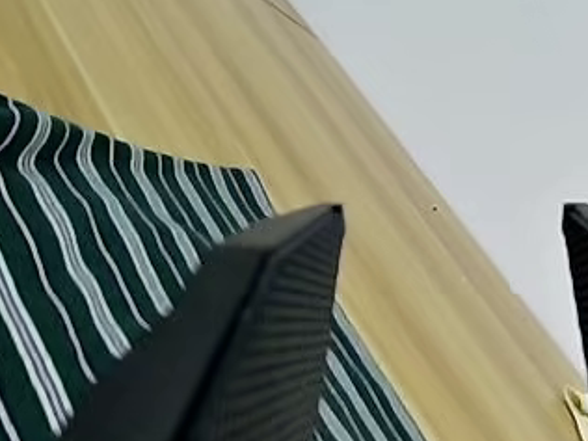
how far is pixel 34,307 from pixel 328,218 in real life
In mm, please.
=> ~160 millimeters
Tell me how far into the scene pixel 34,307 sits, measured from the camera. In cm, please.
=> ~21.8 centimeters
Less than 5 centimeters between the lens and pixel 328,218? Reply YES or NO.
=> NO
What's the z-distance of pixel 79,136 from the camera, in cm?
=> ~28.0 centimeters
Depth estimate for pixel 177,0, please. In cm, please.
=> ~50.0 centimeters
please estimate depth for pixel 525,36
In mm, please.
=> ~630 millimeters
